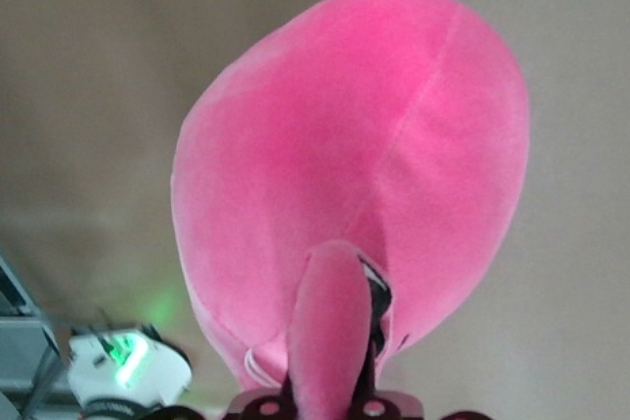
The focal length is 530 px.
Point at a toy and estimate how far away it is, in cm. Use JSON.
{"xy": [364, 174], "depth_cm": 16.9}
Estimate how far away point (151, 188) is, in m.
0.709
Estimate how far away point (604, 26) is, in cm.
51.3
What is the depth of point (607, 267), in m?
0.692
